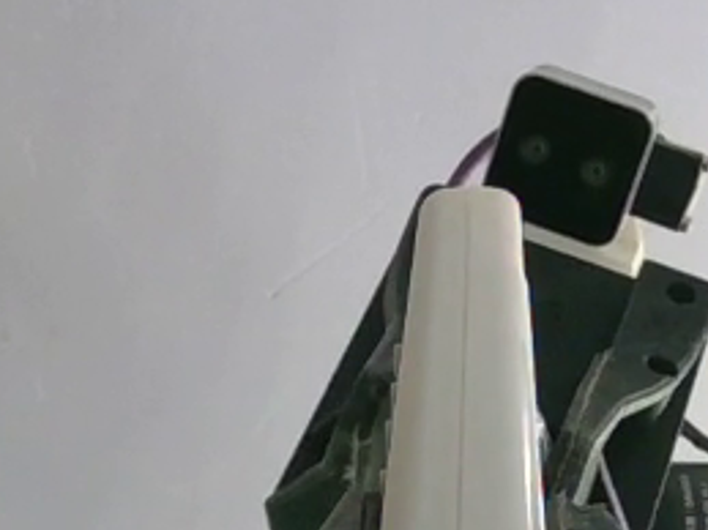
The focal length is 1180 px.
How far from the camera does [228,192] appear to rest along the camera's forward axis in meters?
0.866

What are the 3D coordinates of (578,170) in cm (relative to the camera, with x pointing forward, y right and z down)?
(33.7, 6.5, -2.7)

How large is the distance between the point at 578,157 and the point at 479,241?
7.09 inches

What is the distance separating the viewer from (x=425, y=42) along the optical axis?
87.6 cm

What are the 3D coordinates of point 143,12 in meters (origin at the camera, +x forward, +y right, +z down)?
(0.841, -0.138, -0.170)

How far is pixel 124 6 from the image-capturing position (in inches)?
33.02

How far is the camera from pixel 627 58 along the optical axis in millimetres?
904

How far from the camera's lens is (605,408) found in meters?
0.247

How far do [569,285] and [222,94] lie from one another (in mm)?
577

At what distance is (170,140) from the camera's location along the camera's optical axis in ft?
2.804

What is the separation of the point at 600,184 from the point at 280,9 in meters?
0.556

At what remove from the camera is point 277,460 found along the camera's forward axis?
0.897 meters

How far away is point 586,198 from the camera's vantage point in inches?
13.27

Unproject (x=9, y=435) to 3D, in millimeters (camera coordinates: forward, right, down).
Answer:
(862, -239, 122)

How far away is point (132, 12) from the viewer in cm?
84.0

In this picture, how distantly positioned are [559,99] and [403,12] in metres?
0.552
